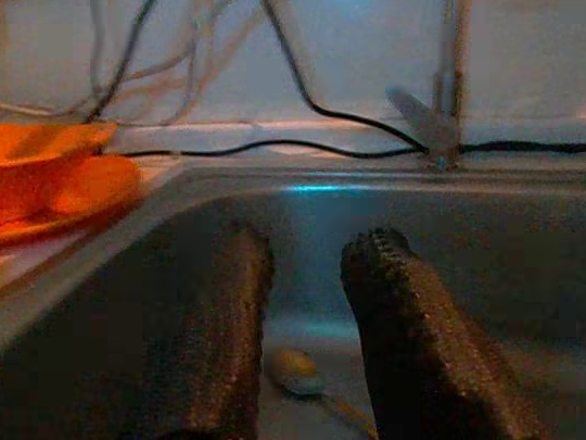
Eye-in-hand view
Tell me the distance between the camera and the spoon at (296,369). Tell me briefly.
The depth of the spoon at (296,369) is 396 millimetres.

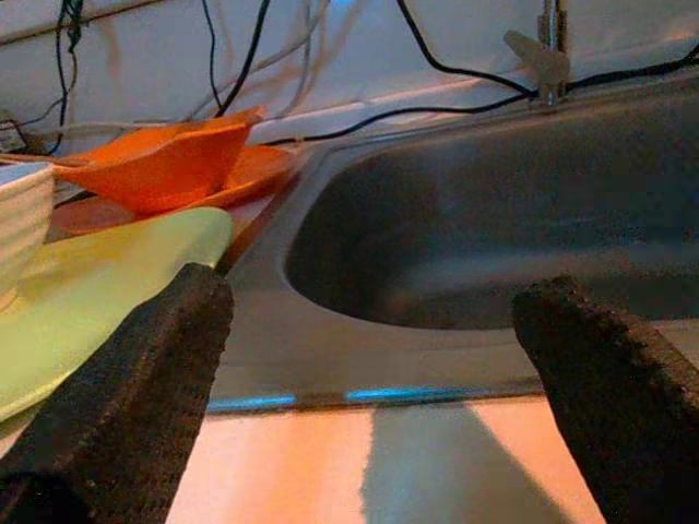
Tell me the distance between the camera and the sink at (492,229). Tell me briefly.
The depth of the sink at (492,229) is 453 millimetres.

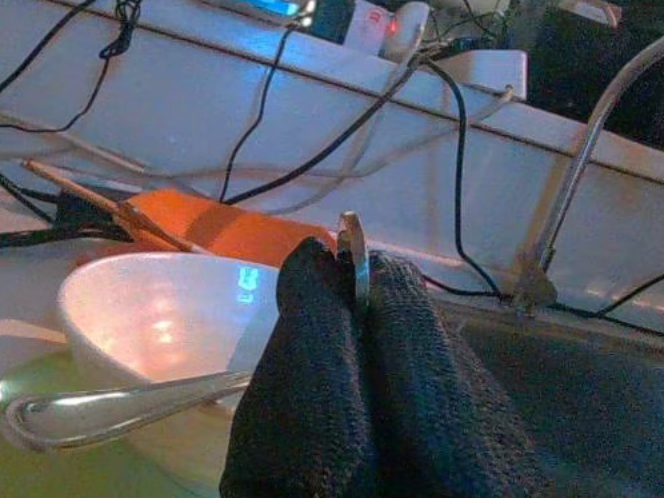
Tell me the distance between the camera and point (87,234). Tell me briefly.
The depth of point (87,234) is 420 millimetres.

